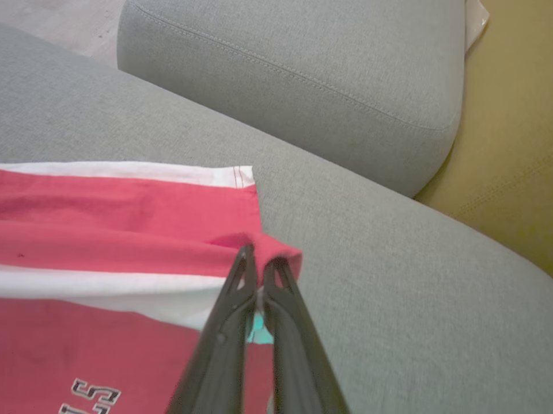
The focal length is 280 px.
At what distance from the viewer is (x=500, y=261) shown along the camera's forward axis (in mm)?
297

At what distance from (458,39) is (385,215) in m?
0.46

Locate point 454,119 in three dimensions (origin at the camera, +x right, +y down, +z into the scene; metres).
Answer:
(0.268, -0.132, 0.453)

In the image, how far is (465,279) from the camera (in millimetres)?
263

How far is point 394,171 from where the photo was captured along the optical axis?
465 mm

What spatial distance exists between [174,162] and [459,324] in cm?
27.5

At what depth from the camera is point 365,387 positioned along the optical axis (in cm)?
18.8

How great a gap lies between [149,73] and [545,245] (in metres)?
0.63

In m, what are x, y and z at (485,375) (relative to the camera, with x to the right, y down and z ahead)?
(0.165, 0.133, 0.218)

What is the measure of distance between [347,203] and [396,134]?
212 millimetres

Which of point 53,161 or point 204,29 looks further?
point 204,29

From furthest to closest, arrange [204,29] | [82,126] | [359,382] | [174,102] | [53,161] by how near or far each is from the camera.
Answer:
1. [204,29]
2. [174,102]
3. [82,126]
4. [53,161]
5. [359,382]

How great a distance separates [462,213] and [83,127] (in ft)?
1.63

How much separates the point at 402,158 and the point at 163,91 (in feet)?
1.14

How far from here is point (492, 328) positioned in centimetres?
24.3

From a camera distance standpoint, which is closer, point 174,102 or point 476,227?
point 174,102

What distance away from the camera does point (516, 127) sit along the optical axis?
380mm

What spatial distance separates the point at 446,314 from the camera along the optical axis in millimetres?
236

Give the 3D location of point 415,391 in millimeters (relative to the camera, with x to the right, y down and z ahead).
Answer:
(99, 132, 196)

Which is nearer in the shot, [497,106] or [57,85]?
[57,85]

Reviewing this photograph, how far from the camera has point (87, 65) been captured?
29.4 cm

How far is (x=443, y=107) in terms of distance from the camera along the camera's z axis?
0.44 meters

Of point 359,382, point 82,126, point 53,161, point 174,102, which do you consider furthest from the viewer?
point 174,102
